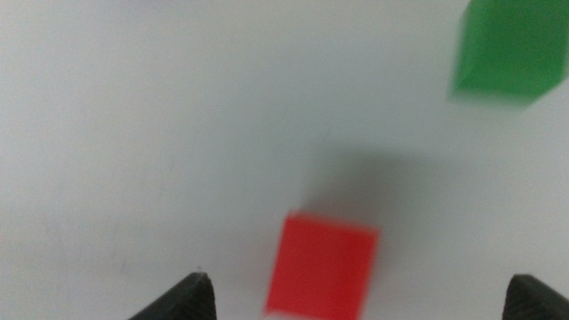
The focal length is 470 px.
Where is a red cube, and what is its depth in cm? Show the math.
Pixel: (318, 289)
Endpoints: (276, 261), (368, 280)
Apparent size = √((368 - 276)² + (280 - 261)²) = 94 px
Actual size ≈ 4.6 cm
Distance = focal length · actual size / apparent size = 470 · 4.6 / 94 = 23.0 cm
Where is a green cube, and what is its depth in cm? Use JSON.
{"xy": [519, 30], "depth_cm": 23.0}
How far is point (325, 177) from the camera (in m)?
0.289
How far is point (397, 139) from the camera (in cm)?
29.1
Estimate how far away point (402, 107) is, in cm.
29.2
